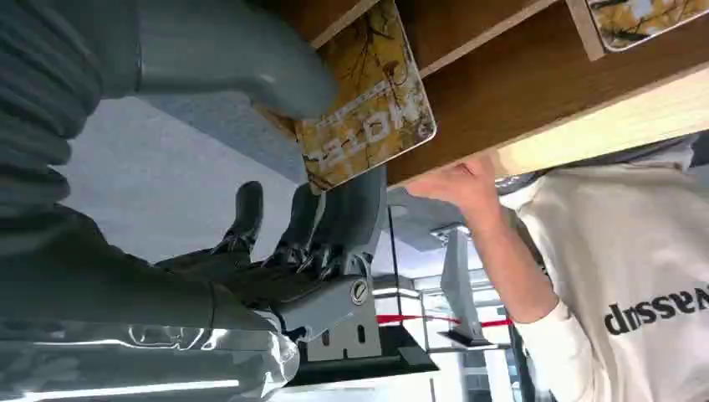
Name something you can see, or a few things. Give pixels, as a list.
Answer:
- card (369, 117)

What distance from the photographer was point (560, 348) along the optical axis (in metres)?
0.515
